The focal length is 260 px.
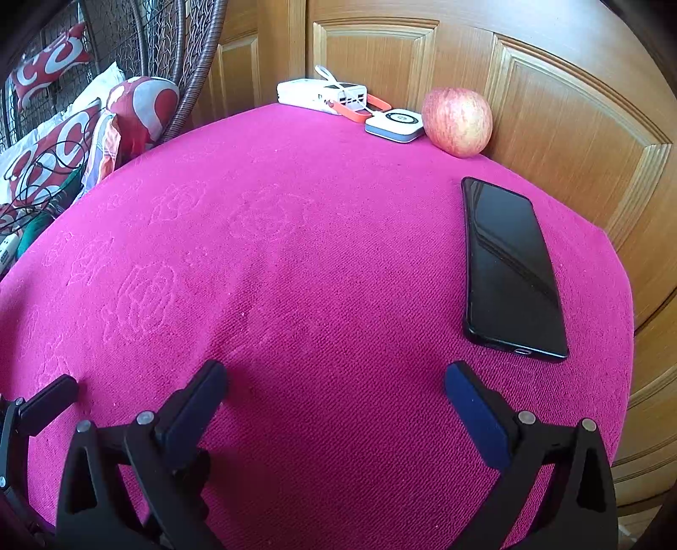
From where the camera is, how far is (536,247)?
0.149 m

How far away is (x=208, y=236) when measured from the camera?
0.167 meters

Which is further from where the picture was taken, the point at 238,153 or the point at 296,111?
the point at 296,111

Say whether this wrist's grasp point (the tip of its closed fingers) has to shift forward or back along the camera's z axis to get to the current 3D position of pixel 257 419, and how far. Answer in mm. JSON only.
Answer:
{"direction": "back", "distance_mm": 29}

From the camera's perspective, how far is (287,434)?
9.7 centimetres

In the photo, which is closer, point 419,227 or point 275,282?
point 275,282

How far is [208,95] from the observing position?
570 millimetres

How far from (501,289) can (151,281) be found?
0.220 metres

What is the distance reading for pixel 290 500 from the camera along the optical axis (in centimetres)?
7.8

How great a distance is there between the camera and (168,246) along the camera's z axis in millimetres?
162

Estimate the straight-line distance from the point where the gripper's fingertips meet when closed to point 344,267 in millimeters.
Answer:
52

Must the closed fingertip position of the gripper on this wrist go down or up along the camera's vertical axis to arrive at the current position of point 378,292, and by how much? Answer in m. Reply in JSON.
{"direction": "up", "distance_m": 0.033}

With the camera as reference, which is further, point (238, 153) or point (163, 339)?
point (238, 153)

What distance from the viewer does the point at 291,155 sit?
0.235 m

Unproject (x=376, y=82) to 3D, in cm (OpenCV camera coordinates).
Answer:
(6.2, -31.0, 30.6)

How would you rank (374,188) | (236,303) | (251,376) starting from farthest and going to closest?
(374,188) > (236,303) > (251,376)

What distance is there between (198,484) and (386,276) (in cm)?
14.0

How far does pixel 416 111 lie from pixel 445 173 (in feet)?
0.531

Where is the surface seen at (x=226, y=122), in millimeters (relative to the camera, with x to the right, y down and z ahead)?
(-169, -252, 320)

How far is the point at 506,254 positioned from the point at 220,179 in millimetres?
244

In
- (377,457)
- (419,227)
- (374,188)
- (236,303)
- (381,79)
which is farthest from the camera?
(381,79)

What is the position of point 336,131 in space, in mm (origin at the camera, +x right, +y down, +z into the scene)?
(0, -186, 277)

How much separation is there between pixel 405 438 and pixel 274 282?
4.12 inches

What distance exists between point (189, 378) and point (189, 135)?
36.3 centimetres

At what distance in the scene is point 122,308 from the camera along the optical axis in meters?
0.129

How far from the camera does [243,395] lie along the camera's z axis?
106 millimetres

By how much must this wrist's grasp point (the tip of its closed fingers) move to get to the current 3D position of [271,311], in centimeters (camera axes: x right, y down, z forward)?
(-3.5, -2.3, 0.4)
